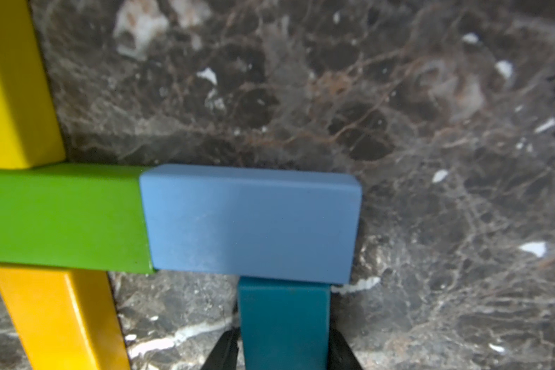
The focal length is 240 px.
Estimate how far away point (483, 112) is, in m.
0.067
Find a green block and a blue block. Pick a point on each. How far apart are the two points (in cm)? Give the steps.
Green block: pixel (54, 215), depth ≈ 7.1 cm
Blue block: pixel (252, 223), depth ≈ 6.6 cm
Offset across the image ≈ 5.9 cm
Depth offset = 7.1 - 6.6 = 0.5 cm
Straight-line distance = √(offset across the image² + depth offset²) = √(5.9² + 0.5²) = 5.9 cm
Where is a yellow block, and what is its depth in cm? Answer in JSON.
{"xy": [59, 302], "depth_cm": 8.3}
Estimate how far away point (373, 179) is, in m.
0.075
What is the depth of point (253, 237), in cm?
6.8
